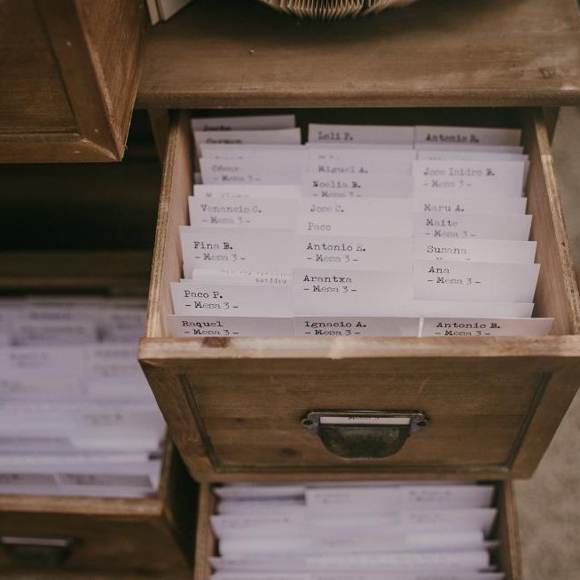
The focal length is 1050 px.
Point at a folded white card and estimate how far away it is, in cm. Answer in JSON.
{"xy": [486, 326], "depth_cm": 69.3}
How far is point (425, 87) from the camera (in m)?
0.73
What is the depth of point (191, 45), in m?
0.76
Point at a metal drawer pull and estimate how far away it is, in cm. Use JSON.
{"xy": [364, 431], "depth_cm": 72.8}
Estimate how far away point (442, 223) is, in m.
0.74
